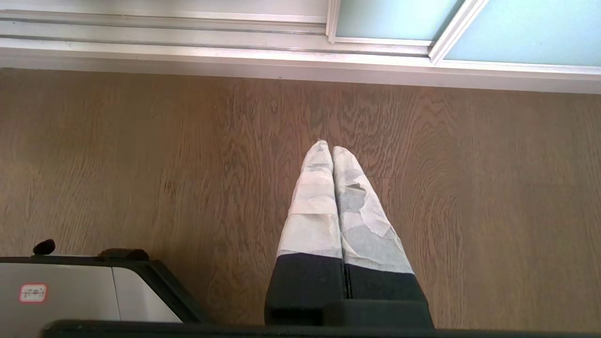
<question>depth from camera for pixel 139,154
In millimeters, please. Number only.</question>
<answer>685</answer>
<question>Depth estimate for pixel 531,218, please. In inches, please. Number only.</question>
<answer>25.9</answer>
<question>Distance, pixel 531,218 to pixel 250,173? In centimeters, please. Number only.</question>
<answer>62.9</answer>
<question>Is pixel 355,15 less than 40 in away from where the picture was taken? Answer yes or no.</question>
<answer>Yes</answer>
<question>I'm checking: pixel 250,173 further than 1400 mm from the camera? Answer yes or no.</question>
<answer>No</answer>
